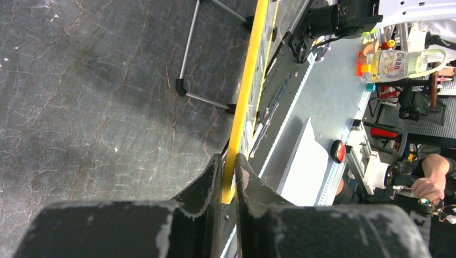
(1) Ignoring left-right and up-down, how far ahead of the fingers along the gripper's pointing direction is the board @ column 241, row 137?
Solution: Looks like 7 mm.
